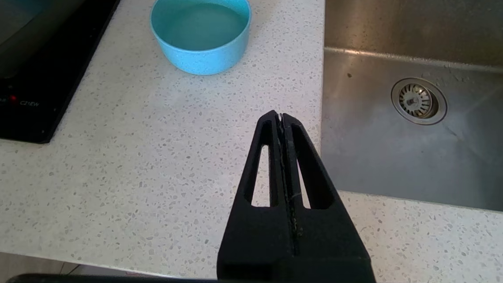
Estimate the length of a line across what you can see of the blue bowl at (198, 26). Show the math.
True span ≈ 11.2 cm
Endpoints: (150, 20), (248, 33)
Apparent span = sqrt((248 - 150)^2 + (33 - 20)^2) = 99 px
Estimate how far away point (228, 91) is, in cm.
34.1
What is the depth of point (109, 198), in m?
0.280
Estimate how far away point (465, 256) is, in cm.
26.5
